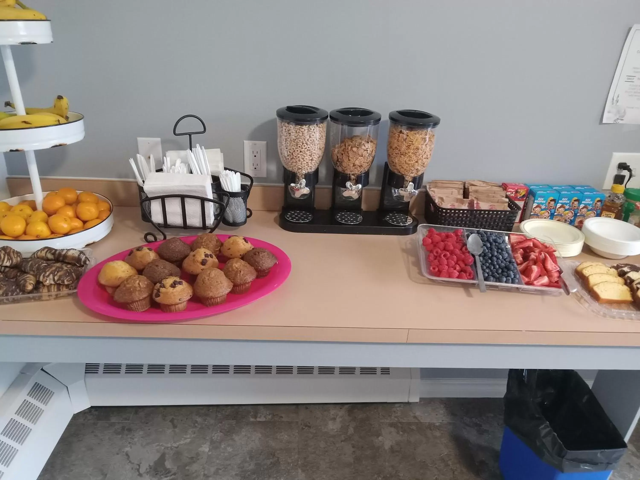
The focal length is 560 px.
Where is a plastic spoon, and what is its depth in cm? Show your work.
Location: (476, 253)
Endpoints: (472, 233), (483, 292)
Size in pixels = √((483 - 472)² + (292 - 233)²) = 60 px
Real size ≈ 15.2 cm
Distance from the camera = focal length · real size / size in pixels = 560 · 15.2 / 60 = 141.9 cm
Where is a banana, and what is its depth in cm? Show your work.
Location: (55, 109)
Endpoints: (5, 106), (68, 107)
Size in pixels = √((68 - 5)² + (107 - 106)²) = 63 px
Real size ≈ 15.7 cm
Distance from the camera = focal length · real size / size in pixels = 560 · 15.7 / 63 = 139.6 cm
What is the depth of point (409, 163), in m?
1.497
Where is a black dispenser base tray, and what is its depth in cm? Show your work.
Location: (337, 226)
Endpoints: (280, 220), (416, 225)
Size in pixels = √((416 - 280)² + (225 - 220)²) = 136 px
Real size ≈ 38.4 cm
Distance from the camera = focal length · real size / size in pixels = 560 · 38.4 / 136 = 158.1 cm
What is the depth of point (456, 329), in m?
1.218
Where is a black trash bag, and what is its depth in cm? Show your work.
Location: (562, 420)
Endpoints: (509, 378), (616, 464)
Size in pixels = √((616 - 509)² + (464 - 378)²) = 137 px
Real size ≈ 38.0 cm
Distance from the camera = focal length · real size / size in pixels = 560 · 38.0 / 137 = 155.3 cm
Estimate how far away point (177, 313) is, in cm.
120.1
